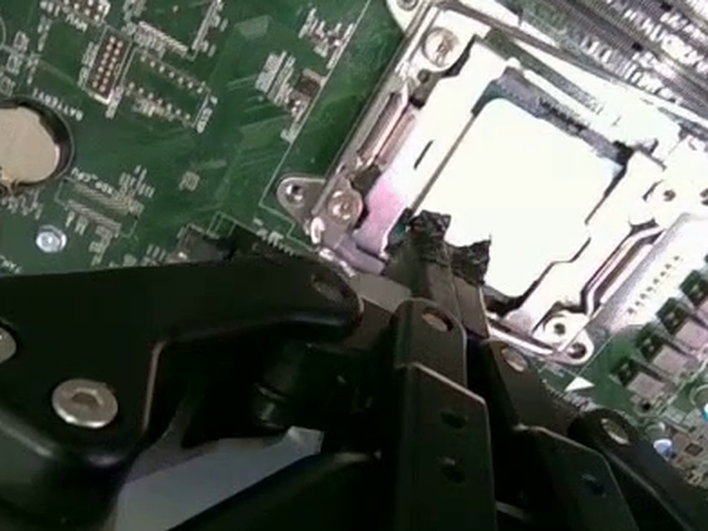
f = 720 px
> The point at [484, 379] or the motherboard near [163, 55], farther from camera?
The motherboard near [163, 55].
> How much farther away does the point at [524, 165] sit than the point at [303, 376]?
0.073m.
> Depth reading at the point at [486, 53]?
0.170m.
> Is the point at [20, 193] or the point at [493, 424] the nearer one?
The point at [493, 424].
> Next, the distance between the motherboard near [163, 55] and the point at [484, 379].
0.116m.
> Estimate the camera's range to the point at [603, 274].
0.194m.
